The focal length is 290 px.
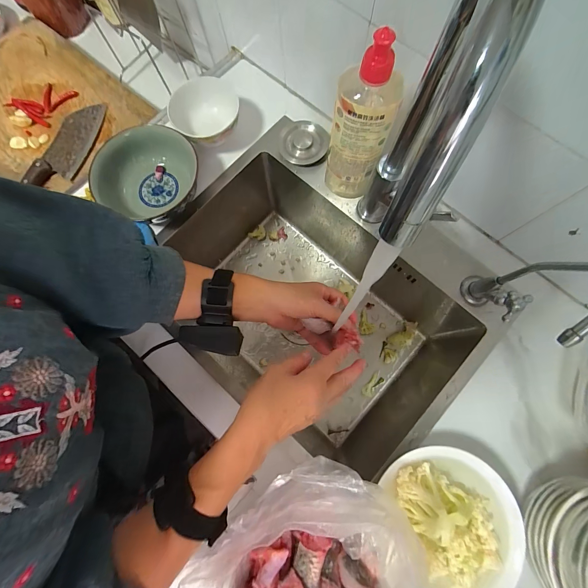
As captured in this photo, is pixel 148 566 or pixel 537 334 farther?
pixel 537 334

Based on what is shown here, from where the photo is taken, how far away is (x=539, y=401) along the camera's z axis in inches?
16.18

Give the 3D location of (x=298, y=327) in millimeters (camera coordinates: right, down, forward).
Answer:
(6, 46, 403)

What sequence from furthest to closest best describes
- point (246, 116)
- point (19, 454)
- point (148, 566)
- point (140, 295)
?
point (246, 116) > point (140, 295) > point (148, 566) > point (19, 454)

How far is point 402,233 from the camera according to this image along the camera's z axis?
0.175m

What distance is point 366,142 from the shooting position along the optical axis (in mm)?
354

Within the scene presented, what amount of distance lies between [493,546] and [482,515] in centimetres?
3.2

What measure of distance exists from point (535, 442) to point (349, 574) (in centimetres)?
29.8

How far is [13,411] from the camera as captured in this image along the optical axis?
0.197 m

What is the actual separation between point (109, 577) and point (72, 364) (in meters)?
0.159

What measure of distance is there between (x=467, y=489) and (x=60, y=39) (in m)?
1.085

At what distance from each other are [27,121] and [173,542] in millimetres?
786

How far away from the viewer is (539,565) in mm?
313

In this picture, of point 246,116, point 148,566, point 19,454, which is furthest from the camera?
point 246,116

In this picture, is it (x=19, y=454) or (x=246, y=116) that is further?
(x=246, y=116)

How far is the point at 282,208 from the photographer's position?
0.699 meters

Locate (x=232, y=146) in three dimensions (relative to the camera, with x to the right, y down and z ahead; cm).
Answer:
(-10.8, -25.8, 51.2)

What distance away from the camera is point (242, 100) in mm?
510

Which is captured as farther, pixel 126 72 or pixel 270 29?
pixel 126 72

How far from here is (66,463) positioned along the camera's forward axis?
0.731 ft

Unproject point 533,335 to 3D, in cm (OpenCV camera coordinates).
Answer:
(35.4, 6.1, 43.2)

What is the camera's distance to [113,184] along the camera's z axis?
41.6 centimetres

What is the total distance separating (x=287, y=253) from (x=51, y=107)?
57.2 cm
